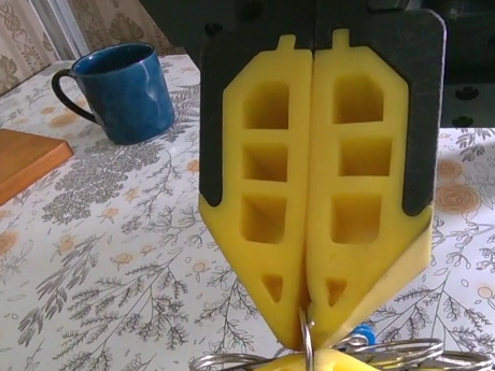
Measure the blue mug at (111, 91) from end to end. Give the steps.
Physical size ≈ 11.1 cm
Edges: (98, 51), (128, 143)
Apparent size = sqrt((128 - 98)^2 + (143 - 51)^2) = 97 px
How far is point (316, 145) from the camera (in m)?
0.086
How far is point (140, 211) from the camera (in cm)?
37.8
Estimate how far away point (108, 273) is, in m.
0.324
